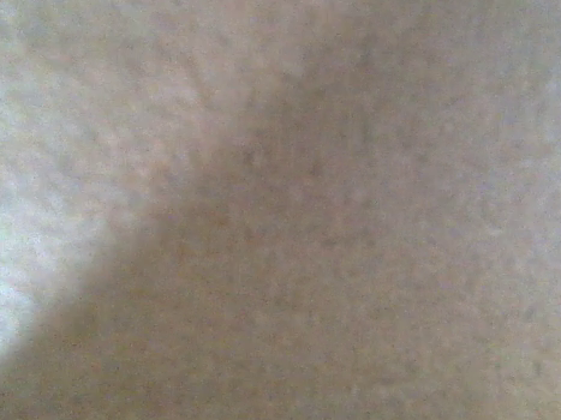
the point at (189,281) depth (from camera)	5.2 centimeters
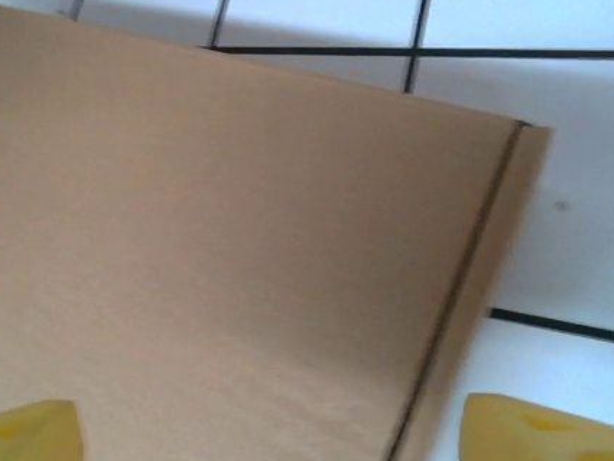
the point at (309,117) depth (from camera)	19.0 centimeters
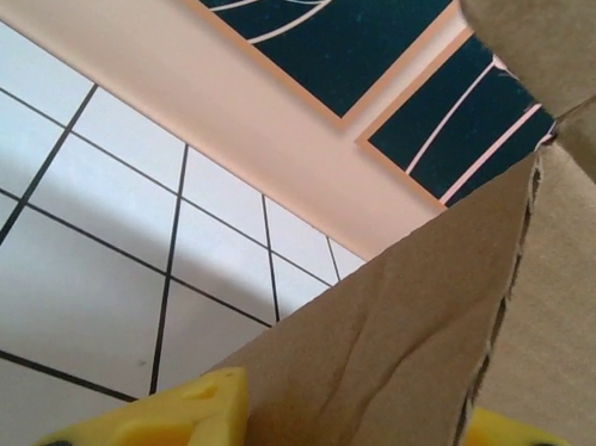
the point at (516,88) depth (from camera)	53.9 centimeters
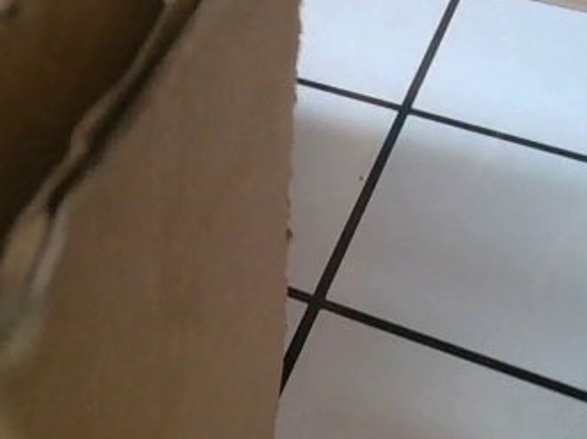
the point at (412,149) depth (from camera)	26.8 centimeters
